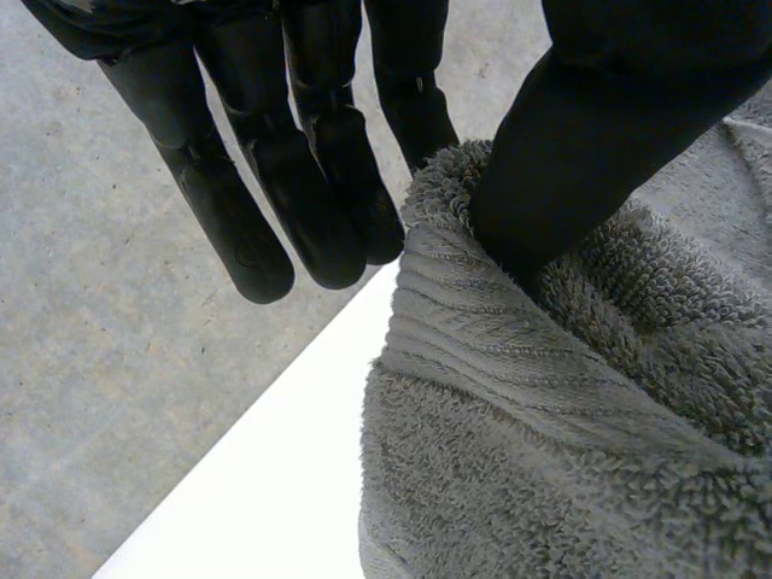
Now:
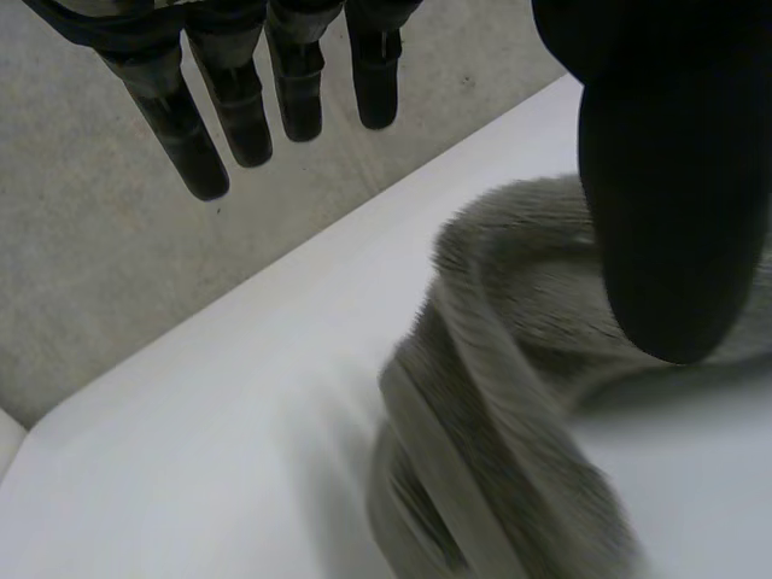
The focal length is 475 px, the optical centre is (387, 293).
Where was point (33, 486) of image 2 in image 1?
out of view
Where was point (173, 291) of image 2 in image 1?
[172, 442]
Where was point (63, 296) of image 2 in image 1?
[59, 478]
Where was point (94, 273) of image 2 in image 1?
[88, 445]
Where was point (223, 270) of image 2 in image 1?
[220, 407]
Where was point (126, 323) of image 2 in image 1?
[130, 490]
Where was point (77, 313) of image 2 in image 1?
[77, 492]
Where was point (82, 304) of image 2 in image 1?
[81, 482]
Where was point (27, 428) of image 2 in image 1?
out of view
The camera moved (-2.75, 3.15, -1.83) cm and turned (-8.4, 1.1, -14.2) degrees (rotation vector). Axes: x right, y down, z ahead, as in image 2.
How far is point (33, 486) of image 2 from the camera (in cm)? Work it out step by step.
Match in image 1: out of view, so can't triangulate
Estimated depth ≈ 43.2 cm
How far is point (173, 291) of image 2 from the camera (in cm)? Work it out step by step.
Match in image 1: (172, 442)
Lens distortion: small
With the camera's turn undone = (172, 442) rotated by (8.4, -1.1, 14.2) degrees = (146, 313)
Shift in x = 146 − 173 = -27 px
Pixels from centre = 146 − 387 = -241 px
Depth = (focal length × move right − pixels from centre × move ahead) ÷ shift = (475 × (-2.75) − (-241) × (-1.83)) ÷ (-27) = (-1306.25 − 441.03) ÷ (-27) = -1747.28 ÷ (-27) = 64.7 cm
